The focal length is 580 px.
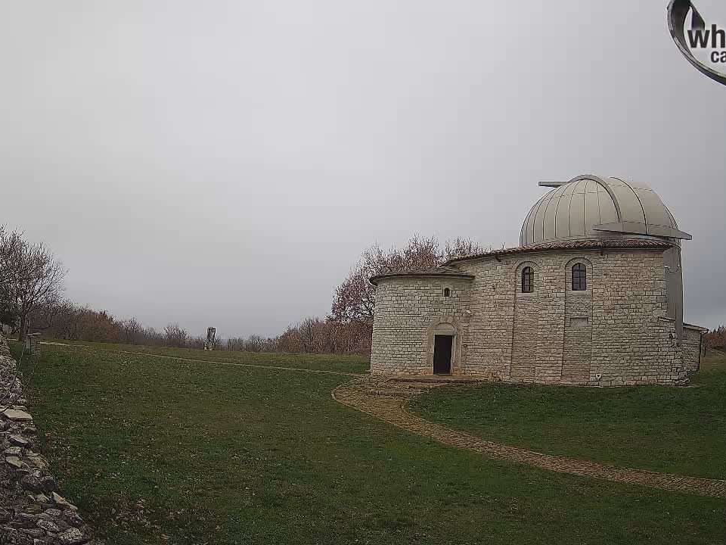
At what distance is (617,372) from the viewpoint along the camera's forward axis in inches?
916

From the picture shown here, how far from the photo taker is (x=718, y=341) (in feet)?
150

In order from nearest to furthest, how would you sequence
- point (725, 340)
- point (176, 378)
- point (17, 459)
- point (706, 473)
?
1. point (17, 459)
2. point (706, 473)
3. point (176, 378)
4. point (725, 340)

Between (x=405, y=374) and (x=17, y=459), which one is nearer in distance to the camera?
(x=17, y=459)

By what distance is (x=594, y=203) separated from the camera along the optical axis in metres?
25.6

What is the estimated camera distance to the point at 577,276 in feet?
80.6

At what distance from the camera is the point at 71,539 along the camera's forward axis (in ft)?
20.8

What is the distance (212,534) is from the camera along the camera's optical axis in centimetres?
795

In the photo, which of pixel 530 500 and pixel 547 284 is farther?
pixel 547 284

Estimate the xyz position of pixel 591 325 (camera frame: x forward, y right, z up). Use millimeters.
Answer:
(23863, 9280, -2166)

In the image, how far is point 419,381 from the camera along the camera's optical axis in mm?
24889

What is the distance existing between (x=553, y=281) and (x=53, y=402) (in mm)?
19210

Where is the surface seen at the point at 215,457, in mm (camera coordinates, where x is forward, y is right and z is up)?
(11476, -2967, -3726)

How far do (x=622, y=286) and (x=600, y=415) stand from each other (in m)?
6.65

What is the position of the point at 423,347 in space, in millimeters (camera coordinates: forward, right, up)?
(26910, 2813, -3495)

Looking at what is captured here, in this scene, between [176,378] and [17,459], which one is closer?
[17,459]

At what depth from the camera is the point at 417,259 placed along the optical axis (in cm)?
4468

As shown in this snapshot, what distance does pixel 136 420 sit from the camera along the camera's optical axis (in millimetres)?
13583

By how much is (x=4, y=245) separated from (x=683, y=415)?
3251 cm

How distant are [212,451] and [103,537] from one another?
465cm

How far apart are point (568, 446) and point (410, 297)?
1265 centimetres

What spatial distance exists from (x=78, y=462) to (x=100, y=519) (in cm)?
238

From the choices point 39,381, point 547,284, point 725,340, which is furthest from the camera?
point 725,340
